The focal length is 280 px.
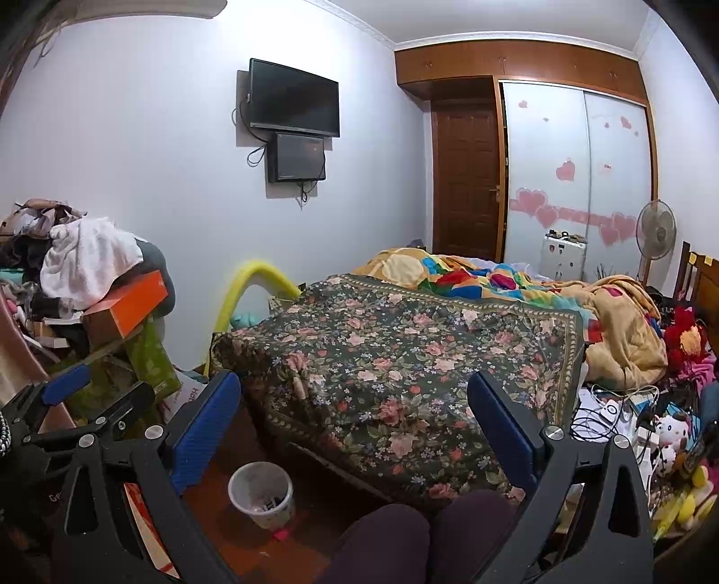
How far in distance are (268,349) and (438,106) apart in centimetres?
320.4

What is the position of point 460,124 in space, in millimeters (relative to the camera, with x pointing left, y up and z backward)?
(-1220, 1914, -2470)

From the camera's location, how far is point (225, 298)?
1345mm

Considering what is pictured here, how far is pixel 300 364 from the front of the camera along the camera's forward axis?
2.125ft

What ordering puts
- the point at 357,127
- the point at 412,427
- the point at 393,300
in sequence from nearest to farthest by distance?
the point at 412,427
the point at 393,300
the point at 357,127

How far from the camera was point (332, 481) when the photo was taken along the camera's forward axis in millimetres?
786

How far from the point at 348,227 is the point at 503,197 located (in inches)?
53.48

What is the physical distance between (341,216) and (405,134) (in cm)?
132.2

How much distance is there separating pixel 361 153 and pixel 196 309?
1.624 meters

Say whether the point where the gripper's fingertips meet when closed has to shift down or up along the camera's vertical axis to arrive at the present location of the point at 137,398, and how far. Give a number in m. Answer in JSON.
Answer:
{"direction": "down", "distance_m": 0.021}

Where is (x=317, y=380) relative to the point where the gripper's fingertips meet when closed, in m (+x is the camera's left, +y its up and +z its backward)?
(0.079, -0.157, -0.491)

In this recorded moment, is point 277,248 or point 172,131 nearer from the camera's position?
point 172,131

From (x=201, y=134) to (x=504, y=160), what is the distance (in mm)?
2200

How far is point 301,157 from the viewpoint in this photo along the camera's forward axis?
1.428m

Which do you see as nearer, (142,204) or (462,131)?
(142,204)

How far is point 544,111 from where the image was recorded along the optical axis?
1.473 m

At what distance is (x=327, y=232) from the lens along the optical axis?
1.871m

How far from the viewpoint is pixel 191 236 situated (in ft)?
3.675

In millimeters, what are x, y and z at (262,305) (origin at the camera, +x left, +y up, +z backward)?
(505, -46, -1538)

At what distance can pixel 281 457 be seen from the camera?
883mm

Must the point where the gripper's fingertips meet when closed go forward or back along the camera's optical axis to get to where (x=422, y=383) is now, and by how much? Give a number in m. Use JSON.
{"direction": "forward", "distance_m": 0.460}

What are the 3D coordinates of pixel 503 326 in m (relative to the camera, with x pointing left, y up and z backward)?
(-0.455, -0.088, -0.733)

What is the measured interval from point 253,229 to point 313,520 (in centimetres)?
135.2

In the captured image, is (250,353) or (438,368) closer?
(438,368)

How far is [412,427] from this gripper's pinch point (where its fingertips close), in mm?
455

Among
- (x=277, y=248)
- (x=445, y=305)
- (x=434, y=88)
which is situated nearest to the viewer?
(x=445, y=305)

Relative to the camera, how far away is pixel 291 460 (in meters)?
0.871
